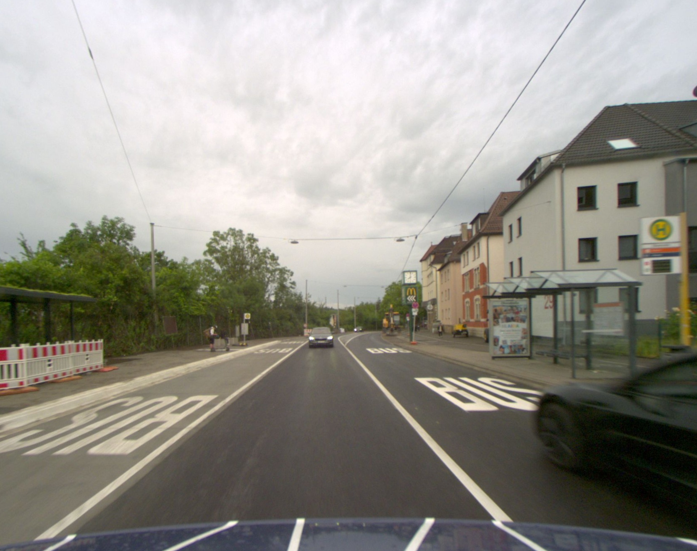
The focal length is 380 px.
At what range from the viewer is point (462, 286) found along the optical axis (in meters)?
54.7

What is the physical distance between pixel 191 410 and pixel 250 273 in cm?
4059

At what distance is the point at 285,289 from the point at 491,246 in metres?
30.7

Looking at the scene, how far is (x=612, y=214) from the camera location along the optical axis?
23.1 metres

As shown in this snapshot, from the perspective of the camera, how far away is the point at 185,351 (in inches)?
879

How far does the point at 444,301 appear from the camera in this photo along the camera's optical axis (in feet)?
203

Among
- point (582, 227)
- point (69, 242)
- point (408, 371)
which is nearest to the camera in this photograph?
point (408, 371)

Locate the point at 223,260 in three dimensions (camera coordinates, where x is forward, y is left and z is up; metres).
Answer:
(45.46, 15.48, 1.80)

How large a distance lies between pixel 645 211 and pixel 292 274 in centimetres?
4797

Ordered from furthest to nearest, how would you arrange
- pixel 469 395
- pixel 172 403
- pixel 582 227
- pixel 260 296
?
1. pixel 260 296
2. pixel 582 227
3. pixel 469 395
4. pixel 172 403

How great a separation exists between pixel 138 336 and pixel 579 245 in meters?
25.1

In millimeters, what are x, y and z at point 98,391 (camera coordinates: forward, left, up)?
(8518, 6246, -2835)

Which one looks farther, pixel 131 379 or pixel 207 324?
pixel 207 324

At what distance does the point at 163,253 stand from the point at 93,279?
21.9 meters

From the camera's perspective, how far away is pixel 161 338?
22649mm

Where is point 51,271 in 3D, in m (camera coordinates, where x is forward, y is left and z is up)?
(14.30, 12.15, 0.22)

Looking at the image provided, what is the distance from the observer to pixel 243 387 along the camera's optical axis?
9911 millimetres

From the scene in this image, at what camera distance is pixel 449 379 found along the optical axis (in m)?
11.2

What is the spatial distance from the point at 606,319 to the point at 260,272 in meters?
41.6

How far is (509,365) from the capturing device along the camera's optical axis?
13.6 metres

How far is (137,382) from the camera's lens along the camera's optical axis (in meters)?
9.89

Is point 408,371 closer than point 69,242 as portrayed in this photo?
Yes

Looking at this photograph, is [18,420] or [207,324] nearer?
[18,420]
